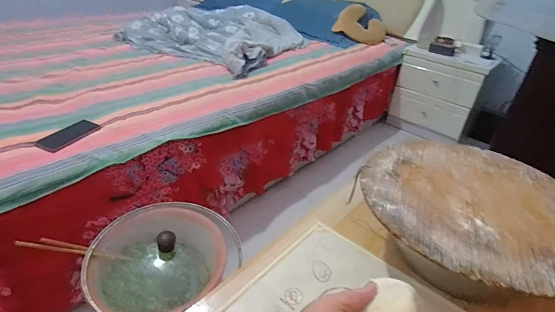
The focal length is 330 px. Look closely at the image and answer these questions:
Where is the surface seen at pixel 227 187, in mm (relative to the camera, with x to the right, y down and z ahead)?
(-195, 122, 1290)

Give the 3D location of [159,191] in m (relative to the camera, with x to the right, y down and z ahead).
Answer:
(-0.379, 0.112, 1.050)

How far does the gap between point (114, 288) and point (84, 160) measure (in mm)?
347

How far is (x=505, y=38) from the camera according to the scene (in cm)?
186.0

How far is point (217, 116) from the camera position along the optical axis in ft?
3.729

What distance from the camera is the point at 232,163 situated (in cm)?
126.1

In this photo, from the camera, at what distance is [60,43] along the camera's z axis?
1.752 meters

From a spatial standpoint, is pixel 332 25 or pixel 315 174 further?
pixel 332 25

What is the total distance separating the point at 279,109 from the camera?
4.398 feet

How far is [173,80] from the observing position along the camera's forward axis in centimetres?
131.5

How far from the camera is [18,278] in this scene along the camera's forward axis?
0.837 meters

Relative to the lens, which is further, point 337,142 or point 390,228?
point 337,142

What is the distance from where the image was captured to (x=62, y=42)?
176.8 centimetres

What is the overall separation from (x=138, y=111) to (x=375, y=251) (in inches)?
33.44

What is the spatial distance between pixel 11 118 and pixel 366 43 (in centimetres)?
173.7

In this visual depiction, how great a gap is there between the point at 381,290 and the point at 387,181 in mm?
278

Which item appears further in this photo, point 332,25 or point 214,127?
point 332,25

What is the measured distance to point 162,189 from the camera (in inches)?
41.78

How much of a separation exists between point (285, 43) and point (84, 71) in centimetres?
96.7

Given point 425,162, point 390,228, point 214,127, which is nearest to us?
point 390,228

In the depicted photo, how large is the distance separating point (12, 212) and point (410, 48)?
1.944 m

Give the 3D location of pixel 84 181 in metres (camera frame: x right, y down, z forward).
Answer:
(-0.511, 0.066, 0.861)

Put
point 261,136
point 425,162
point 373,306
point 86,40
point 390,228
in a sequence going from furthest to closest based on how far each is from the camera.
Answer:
point 86,40 > point 261,136 > point 425,162 > point 390,228 > point 373,306
